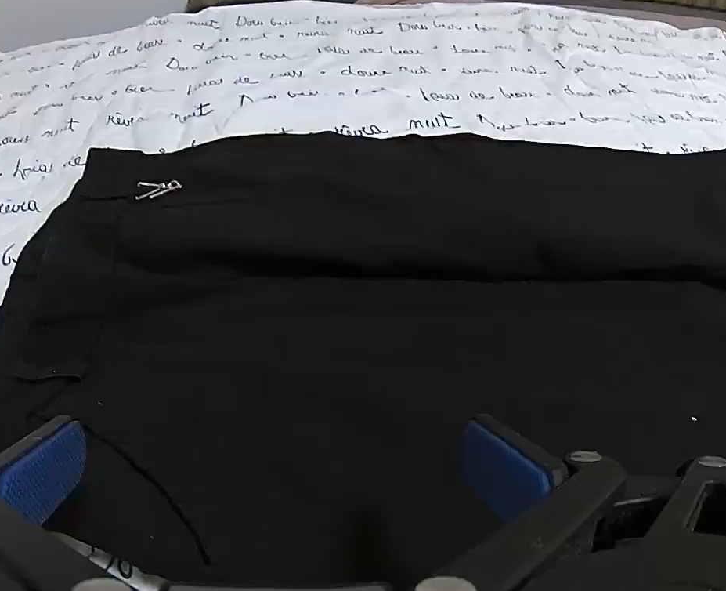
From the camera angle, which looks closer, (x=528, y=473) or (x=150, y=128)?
(x=528, y=473)

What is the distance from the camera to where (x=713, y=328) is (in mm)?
264

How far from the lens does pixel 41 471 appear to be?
0.105 metres

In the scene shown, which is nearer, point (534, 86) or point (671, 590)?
point (671, 590)

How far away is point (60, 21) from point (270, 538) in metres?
1.182

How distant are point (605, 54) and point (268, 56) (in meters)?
0.411

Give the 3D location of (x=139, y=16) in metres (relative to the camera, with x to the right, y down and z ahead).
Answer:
(-0.437, -0.566, 1.031)

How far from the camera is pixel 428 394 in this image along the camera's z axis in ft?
0.782

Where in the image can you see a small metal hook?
[160, 189]

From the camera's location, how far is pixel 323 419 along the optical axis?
0.742 ft

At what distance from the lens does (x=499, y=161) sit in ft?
1.297

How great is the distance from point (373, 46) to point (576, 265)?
41.4cm

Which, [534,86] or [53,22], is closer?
[534,86]

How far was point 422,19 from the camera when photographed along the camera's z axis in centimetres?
68.3

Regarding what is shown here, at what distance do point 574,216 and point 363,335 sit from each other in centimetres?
14.7

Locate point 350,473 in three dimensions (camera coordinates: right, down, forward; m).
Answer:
(-0.003, 0.064, 0.207)

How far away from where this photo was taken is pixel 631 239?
0.981ft

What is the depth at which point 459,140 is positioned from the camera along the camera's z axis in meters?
0.420
